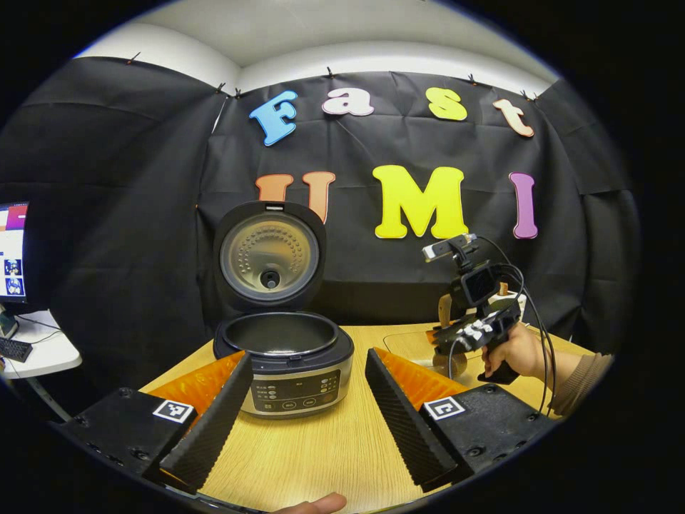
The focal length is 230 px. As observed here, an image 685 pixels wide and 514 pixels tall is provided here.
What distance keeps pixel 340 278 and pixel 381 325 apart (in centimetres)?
24.3

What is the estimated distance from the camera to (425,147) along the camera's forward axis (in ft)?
2.332

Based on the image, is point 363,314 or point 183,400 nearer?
point 183,400

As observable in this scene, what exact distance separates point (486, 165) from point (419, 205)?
0.351 meters

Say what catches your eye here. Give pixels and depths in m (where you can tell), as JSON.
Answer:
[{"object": "white side table", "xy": [35, 356]}, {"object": "rice cooker", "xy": [293, 372], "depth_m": 0.230}]

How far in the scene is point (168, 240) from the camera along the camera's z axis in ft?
2.273

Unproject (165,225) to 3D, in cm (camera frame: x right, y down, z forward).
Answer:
(-68.7, -14.4, 68.2)

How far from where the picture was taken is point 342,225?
30.62 inches

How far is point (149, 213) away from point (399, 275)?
969 millimetres

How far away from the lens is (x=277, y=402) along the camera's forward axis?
22.5 centimetres

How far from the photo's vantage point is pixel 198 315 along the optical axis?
786mm

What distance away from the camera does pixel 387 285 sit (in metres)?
0.745

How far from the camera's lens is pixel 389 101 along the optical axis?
2.436 ft

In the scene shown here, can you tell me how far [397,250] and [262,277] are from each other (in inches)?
18.51

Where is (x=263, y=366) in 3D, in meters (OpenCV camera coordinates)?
(-0.091, 0.151, 0.230)

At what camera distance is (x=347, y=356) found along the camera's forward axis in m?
0.278

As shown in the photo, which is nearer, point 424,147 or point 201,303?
point 424,147

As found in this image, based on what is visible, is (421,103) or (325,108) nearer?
(421,103)
